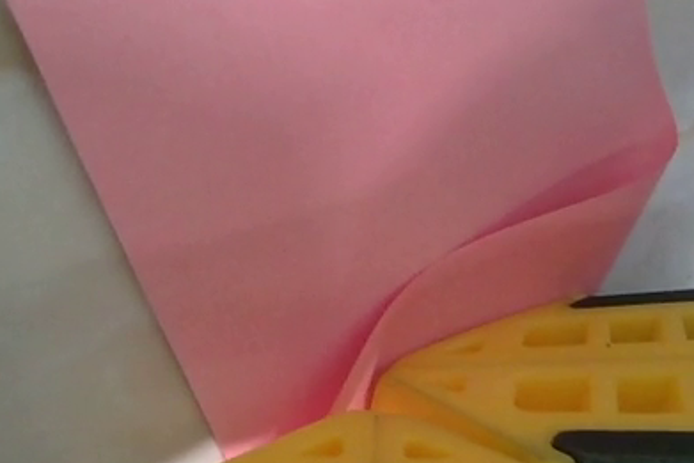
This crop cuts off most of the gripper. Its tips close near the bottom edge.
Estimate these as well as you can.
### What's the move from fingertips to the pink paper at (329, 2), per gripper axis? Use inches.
Left 0.2 inches / up 2.2 inches / forward 0.8 inches

